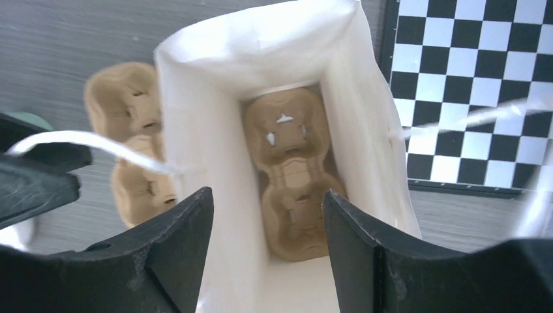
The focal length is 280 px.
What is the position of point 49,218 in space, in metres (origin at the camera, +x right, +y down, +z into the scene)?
(-0.359, 0.094, 0.447)

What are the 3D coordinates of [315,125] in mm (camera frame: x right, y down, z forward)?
(54, -44, 358)

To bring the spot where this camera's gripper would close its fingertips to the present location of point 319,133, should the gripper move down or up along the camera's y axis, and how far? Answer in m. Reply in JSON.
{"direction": "up", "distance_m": 0.052}

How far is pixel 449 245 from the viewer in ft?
1.363

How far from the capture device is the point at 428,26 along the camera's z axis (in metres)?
0.363

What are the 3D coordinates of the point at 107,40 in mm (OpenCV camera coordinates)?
(-243, -176, 411)

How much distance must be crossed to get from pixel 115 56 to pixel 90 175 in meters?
0.186

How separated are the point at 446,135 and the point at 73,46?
54.9 centimetres

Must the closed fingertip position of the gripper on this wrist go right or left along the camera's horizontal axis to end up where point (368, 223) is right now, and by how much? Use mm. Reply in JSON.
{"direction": "right", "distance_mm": 35}

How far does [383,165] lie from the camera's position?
0.182m

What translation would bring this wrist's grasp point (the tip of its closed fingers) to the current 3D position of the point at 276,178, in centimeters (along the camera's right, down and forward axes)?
(0.8, 0.5, 20.9)

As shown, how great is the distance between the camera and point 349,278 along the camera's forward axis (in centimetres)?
9.8

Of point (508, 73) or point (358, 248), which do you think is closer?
point (358, 248)

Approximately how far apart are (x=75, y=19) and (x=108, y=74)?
150mm

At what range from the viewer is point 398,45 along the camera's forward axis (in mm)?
368

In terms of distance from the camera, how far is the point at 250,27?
0.509ft

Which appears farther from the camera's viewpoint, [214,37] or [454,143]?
[454,143]

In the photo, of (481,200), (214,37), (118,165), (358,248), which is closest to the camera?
(358,248)

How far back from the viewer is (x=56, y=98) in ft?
1.395

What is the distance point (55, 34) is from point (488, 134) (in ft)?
2.075

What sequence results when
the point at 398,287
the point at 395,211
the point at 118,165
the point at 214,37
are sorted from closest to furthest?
the point at 398,287, the point at 214,37, the point at 395,211, the point at 118,165

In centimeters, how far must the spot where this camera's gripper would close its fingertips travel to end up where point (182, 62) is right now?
9.4

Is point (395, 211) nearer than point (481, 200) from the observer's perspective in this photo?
Yes

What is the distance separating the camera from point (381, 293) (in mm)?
71

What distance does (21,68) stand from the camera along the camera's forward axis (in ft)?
1.388

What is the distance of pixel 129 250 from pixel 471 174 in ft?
1.438

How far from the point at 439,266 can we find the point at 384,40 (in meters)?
0.390
